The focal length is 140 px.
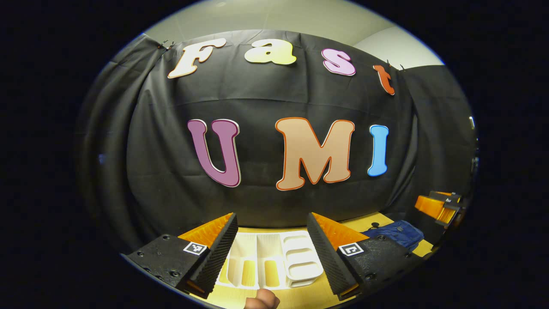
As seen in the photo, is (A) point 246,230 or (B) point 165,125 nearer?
(B) point 165,125

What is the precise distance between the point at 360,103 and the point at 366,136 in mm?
187

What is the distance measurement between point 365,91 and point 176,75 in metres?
0.912

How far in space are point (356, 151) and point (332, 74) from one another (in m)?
0.423

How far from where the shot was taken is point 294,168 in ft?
1.797

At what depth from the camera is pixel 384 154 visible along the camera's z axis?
58.4 centimetres

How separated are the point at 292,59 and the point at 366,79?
15.99 inches

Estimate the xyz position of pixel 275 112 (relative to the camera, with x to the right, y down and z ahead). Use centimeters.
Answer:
(0.1, -19.0, 49.6)

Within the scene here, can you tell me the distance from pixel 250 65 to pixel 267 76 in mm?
97

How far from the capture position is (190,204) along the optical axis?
0.541 m

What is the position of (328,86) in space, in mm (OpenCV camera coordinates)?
(233, -342, 489)

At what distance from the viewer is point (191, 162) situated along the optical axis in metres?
0.510

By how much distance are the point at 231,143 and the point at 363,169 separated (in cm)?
64.0

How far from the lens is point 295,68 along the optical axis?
1.505ft

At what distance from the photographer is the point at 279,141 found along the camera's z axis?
1.692ft

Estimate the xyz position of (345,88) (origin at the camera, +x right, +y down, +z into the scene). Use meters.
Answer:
(0.319, -0.354, 0.492)

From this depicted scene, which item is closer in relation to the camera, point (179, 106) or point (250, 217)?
point (179, 106)

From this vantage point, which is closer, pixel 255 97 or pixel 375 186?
pixel 255 97

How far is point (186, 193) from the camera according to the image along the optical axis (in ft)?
1.736

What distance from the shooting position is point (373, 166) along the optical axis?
0.595 m

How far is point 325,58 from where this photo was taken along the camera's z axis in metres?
0.444
